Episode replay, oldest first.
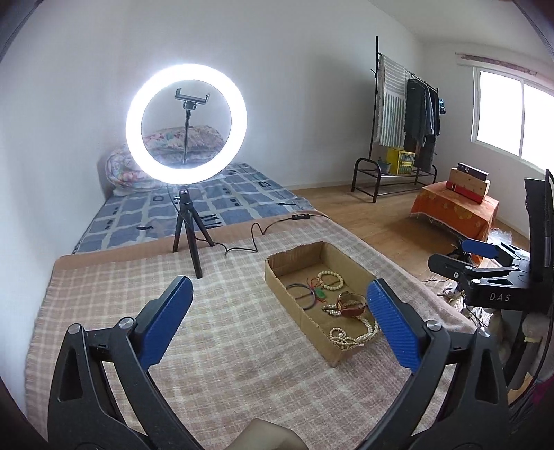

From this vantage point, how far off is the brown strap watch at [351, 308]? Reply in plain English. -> The camera is 35.6 centimetres from the brown strap watch at [351, 308].
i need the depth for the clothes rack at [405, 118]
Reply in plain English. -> I'd say 184.1 centimetres.
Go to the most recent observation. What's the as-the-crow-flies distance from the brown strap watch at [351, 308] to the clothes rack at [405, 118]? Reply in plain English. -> The distance is about 232.2 centimetres.
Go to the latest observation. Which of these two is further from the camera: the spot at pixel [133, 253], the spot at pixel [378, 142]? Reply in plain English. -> the spot at pixel [378, 142]
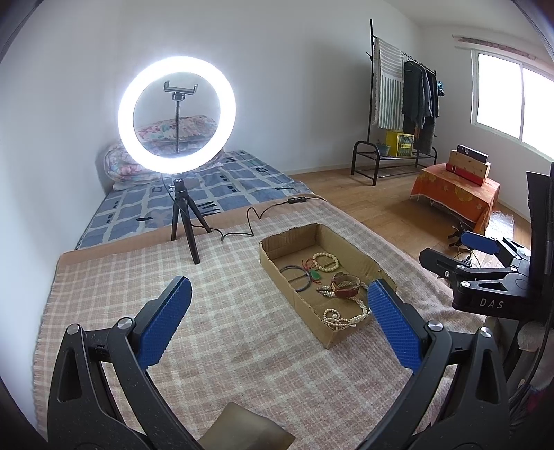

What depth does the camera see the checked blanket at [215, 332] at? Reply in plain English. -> 32.3 centimetres.
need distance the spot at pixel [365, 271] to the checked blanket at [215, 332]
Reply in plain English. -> approx 31.9 centimetres
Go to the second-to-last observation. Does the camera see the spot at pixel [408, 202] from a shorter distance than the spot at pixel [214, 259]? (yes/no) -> no
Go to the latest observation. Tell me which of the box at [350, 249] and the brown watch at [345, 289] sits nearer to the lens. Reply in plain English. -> That's the brown watch.
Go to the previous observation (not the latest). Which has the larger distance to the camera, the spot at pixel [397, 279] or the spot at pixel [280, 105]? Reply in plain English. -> The more distant is the spot at pixel [280, 105].
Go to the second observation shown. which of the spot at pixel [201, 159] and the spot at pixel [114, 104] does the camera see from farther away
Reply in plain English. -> The spot at pixel [114, 104] is more distant.
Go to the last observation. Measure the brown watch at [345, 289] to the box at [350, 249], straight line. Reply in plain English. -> Roughly 10.7 centimetres.
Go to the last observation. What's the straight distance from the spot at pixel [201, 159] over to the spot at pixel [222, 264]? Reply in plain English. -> Straight line: 24.5 centimetres.
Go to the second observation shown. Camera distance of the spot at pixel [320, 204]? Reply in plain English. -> Close to 75.1 centimetres.
